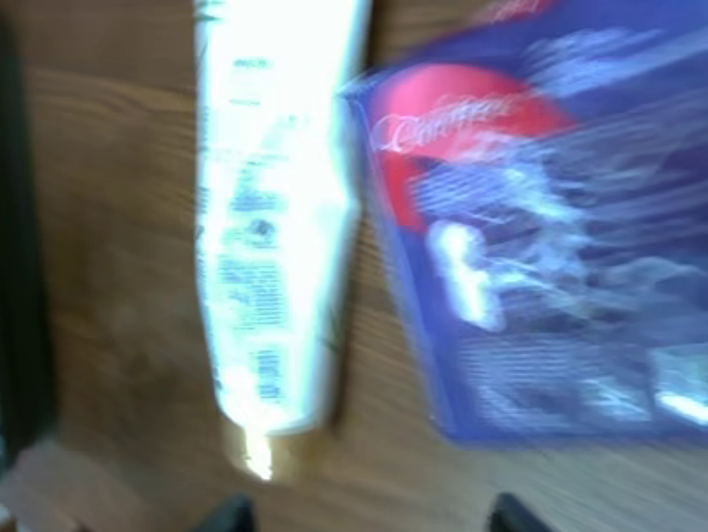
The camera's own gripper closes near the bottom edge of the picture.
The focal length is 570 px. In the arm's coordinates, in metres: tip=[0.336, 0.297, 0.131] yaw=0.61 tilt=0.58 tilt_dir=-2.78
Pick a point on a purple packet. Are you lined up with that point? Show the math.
Purple packet: pixel (645, 214)
Where the gripper would land: (523, 371)
Gap right in the image ≈ 0.026 m
Gap up in the image ≈ 0.045 m
Image right, in the arm's axes = (cos(yaw), sin(yaw)) = (cos(0.61), sin(0.61)) = (0.820, 0.573)
Image up, in the arm's axes = (-sin(yaw), cos(yaw)) = (-0.573, 0.820)
Move = gap right × image right + gap up × image up = 0.026 × (0.820, 0.573) + 0.045 × (-0.573, 0.820) = (-0.004, 0.052) m
New position = tip + move = (0.336, 0.297) + (-0.004, 0.052) = (0.332, 0.349) m
Distance to move = √((-0.004)² + 0.052²) = 0.052 m
Lined up (within 0.02 m)? 0.052 ≥ 0.02, so no
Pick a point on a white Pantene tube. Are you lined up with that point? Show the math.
White Pantene tube: pixel (280, 50)
Where the gripper would land: (523, 371)
Gap right in the image ≈ -0.103 m
Gap up in the image ≈ 0.092 m
Image right, in the arm's axes = (cos(yaw), sin(yaw)) = (cos(0.61), sin(0.61)) = (0.820, 0.573)
Image up, in the arm's axes = (-sin(yaw), cos(yaw)) = (-0.573, 0.820)
Move = gap right × image right + gap up × image up = -0.103 × (0.820, 0.573) + 0.092 × (-0.573, 0.820) = (-0.137, 0.016) m
New position = tip + move = (0.336, 0.297) + (-0.137, 0.016) = (0.199, 0.313) m
Distance to move = √((-0.137)² + 0.016²) = 0.138 m
Lined up (within 0.02 m)? 0.138 ≥ 0.02, so no
